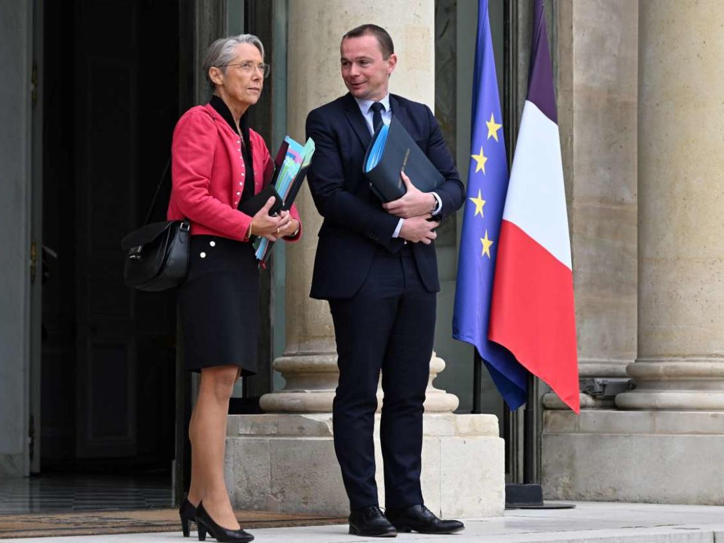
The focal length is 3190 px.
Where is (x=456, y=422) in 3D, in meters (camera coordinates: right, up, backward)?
(0.45, -0.71, -15.09)

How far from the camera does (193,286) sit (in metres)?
11.4

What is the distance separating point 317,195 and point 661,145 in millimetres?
6423

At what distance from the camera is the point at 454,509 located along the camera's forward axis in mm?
14805

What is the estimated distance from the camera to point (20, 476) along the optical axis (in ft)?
74.8

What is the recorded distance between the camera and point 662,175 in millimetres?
18424

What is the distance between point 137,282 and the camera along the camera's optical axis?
11218 mm

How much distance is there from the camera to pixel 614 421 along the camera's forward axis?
1852 cm

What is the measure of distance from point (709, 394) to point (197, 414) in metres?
6.97

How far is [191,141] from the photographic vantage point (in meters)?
11.5

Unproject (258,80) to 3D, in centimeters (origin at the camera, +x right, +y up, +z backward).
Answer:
(-38, 70, -1172)

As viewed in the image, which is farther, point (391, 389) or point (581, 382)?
point (581, 382)

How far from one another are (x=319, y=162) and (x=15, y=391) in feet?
35.8

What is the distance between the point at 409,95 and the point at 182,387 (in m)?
1.88

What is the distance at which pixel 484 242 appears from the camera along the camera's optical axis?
54.1 feet

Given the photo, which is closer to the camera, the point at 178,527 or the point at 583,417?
the point at 178,527

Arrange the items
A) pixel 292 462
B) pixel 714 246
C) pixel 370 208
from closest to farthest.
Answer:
pixel 370 208 → pixel 292 462 → pixel 714 246

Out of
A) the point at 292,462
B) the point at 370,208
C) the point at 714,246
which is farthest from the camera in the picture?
the point at 714,246

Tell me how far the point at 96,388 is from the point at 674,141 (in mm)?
11448

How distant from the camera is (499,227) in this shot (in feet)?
54.6

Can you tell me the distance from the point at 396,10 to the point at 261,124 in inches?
66.7

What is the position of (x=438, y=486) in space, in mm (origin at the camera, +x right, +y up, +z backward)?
(352, -989, -14704)

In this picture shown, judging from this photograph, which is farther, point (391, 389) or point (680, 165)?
point (680, 165)
